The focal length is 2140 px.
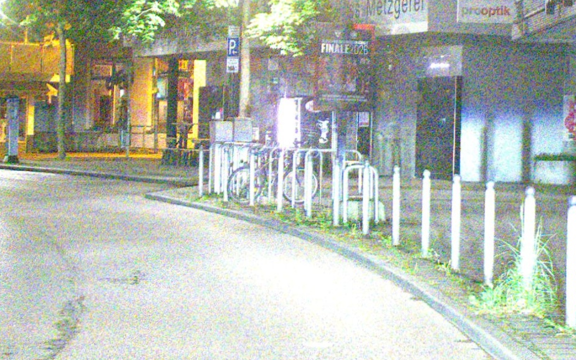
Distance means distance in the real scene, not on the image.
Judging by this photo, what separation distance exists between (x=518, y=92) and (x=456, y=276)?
2806cm

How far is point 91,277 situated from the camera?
68.5ft

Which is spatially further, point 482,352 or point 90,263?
point 90,263

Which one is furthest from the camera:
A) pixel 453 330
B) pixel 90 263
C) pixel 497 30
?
pixel 497 30

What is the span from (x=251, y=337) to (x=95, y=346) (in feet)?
3.92

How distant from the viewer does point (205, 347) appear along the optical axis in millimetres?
14558

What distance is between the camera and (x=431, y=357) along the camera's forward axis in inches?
544

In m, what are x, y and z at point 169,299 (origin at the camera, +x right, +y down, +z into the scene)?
(-1.03, 1.03, 18.60)

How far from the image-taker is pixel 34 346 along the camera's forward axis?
14.7 m

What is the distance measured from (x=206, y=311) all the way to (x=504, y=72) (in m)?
30.6

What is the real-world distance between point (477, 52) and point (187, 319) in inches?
1229

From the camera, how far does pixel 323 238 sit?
2697cm

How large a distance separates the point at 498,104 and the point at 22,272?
2688 cm

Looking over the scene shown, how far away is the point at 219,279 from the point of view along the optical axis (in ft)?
68.3

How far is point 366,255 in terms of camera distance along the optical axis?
23562 mm

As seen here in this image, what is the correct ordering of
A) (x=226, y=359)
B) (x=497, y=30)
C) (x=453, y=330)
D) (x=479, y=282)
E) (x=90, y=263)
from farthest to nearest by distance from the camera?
(x=497, y=30), (x=90, y=263), (x=479, y=282), (x=453, y=330), (x=226, y=359)

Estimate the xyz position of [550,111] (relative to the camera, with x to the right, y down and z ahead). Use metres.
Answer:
(5.88, -1.51, 47.74)

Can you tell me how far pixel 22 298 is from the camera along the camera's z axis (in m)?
18.5

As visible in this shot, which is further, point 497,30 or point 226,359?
point 497,30

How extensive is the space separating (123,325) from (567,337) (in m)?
3.70

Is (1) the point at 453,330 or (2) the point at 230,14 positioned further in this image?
(2) the point at 230,14

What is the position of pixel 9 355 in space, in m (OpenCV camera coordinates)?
(-1.82, 1.14, 14.06)

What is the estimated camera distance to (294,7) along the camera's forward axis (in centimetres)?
4562
